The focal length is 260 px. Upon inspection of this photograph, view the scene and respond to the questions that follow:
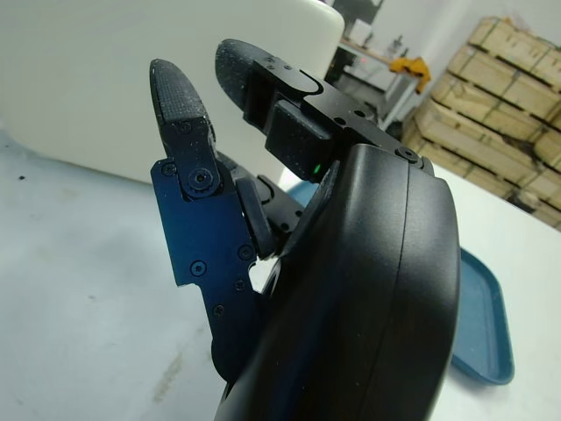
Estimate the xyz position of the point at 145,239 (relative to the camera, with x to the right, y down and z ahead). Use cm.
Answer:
(-9.5, 2.6, 19.9)

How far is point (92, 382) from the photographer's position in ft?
0.451

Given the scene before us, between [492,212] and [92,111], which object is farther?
[492,212]

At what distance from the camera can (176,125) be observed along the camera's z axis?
0.250 feet

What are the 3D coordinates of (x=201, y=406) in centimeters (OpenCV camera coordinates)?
(-3.9, 11.1, 14.4)

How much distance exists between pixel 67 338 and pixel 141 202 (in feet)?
0.353

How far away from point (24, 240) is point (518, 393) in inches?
15.71

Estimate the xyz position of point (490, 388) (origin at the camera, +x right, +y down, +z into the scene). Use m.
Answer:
(0.179, 0.148, 0.207)

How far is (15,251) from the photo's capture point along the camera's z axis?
0.168 m

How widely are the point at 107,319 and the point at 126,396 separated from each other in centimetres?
4.4

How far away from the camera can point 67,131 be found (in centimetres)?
20.8

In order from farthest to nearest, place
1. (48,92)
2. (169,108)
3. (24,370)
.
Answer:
(48,92), (24,370), (169,108)

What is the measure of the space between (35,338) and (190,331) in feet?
0.273

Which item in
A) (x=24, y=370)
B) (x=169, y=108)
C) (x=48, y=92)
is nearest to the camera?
(x=169, y=108)

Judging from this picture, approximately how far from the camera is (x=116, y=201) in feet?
0.702

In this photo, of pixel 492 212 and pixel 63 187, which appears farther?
pixel 492 212

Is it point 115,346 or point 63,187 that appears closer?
point 115,346

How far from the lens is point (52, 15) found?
6.22 inches

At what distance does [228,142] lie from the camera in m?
0.217

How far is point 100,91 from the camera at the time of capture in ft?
0.625

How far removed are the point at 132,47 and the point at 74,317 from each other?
0.566ft

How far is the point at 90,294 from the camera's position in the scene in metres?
0.165
